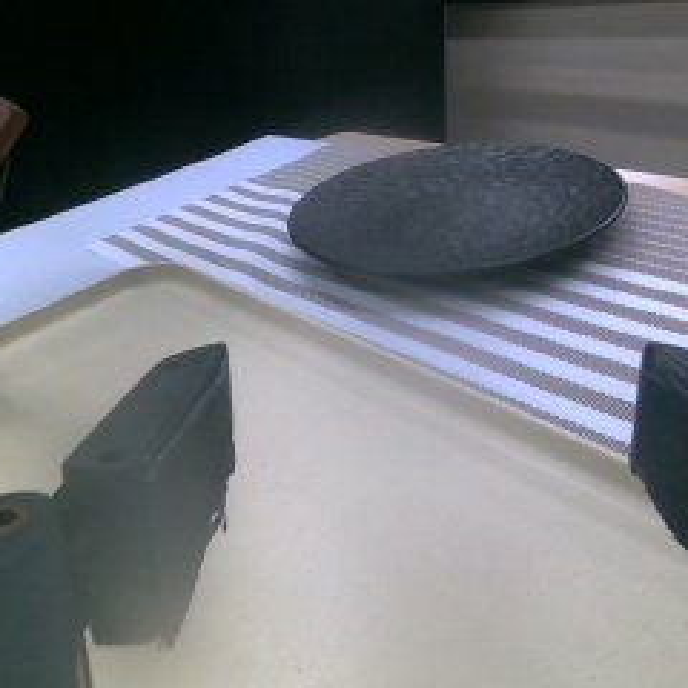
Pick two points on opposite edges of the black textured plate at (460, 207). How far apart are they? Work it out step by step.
Real size ≈ 20.1 cm
Edges: (290, 237), (623, 181)
Size in pixels = √((623 − 290)² + (237 − 181)²) = 338 px
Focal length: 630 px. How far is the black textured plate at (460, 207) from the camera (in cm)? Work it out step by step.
Distance from the camera = focal length × real size / size in pixels = 630 × 20.1 / 338 = 37.5 cm
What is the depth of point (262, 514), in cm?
21.7
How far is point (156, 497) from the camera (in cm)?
6.7
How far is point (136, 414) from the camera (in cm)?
7.6
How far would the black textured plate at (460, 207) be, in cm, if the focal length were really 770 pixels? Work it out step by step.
Distance from the camera = focal length × real size / size in pixels = 770 × 20.1 / 338 = 45.8 cm
